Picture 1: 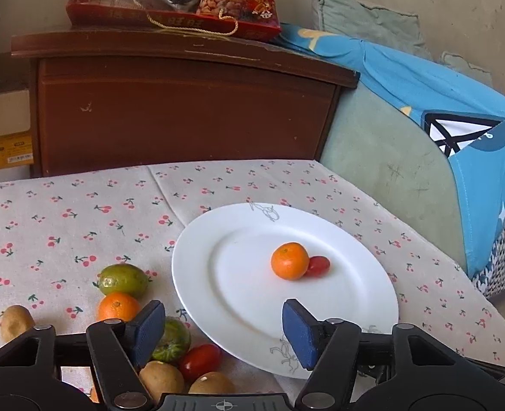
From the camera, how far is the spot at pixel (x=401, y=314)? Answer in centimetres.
27
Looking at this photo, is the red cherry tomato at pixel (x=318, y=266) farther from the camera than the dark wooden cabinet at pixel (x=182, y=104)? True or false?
False.
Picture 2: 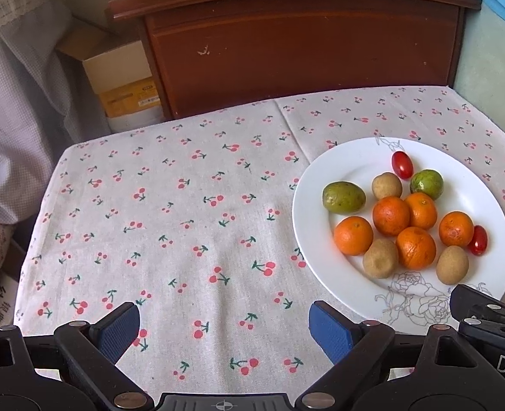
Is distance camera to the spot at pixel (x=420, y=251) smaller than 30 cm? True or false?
True.
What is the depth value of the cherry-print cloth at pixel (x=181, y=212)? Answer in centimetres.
29
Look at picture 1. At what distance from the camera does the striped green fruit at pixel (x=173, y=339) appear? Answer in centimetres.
18
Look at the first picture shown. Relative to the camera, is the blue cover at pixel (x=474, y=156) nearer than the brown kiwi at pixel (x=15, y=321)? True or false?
False.
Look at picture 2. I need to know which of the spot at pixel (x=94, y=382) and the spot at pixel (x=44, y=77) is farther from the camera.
spot at pixel (x=44, y=77)
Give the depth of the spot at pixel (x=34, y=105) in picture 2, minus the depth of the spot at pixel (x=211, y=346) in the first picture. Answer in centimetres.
24
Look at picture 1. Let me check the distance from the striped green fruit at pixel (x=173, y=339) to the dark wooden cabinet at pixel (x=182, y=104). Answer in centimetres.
31
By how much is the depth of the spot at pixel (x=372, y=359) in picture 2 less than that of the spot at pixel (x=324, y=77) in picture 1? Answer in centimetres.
38
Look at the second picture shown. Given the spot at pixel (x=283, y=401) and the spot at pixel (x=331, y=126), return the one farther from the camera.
spot at pixel (x=331, y=126)
